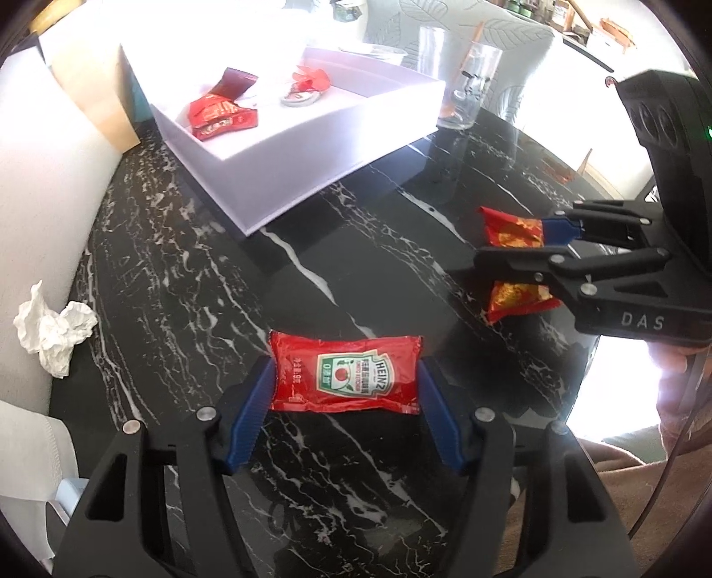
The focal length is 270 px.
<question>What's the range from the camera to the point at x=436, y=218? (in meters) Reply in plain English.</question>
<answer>Estimated at 0.182 metres.</answer>
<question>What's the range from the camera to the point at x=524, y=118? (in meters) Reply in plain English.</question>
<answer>Estimated at 0.381 metres.</answer>
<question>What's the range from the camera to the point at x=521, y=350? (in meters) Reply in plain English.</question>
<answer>Estimated at 0.135 metres.</answer>
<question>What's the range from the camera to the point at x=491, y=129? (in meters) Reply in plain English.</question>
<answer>Estimated at 0.267 metres.</answer>
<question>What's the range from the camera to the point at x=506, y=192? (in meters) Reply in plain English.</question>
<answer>Estimated at 0.203 metres.</answer>
